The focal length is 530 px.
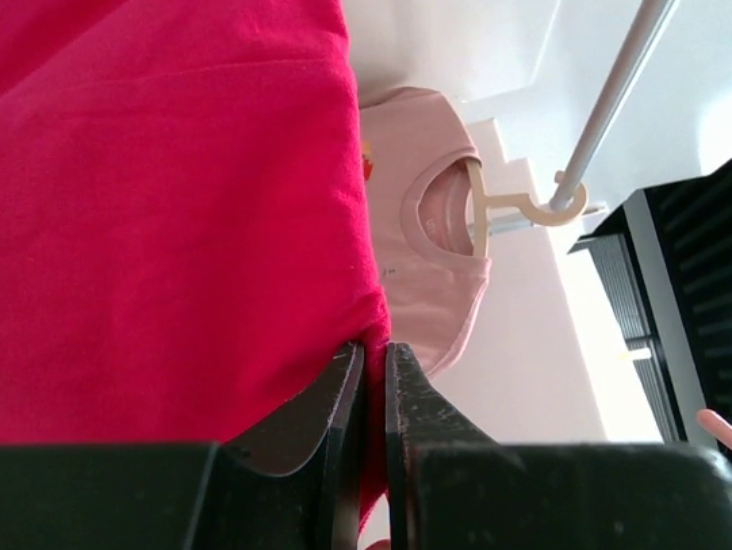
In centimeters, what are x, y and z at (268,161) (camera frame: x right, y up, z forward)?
(-3.1, 3.7, 17.5)

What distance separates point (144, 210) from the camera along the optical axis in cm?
18.4

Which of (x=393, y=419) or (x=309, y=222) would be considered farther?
(x=309, y=222)

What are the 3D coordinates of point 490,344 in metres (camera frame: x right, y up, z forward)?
(0.183, -0.102, 0.768)

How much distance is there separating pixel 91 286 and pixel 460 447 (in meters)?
0.18

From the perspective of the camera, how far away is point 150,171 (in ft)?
0.61

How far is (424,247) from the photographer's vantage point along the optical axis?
598 millimetres

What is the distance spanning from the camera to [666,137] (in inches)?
46.39

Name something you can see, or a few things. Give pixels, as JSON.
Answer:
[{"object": "pale tan hanger", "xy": [529, 206]}]

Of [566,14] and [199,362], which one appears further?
[566,14]

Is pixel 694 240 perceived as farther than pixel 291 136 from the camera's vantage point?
Yes

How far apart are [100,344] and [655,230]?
13.303ft

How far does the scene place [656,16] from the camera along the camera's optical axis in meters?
0.32

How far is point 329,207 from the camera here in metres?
0.16

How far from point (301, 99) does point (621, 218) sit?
406.5 centimetres

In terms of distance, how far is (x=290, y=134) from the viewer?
173mm

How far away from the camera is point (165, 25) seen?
195 mm

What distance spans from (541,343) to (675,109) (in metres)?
0.65
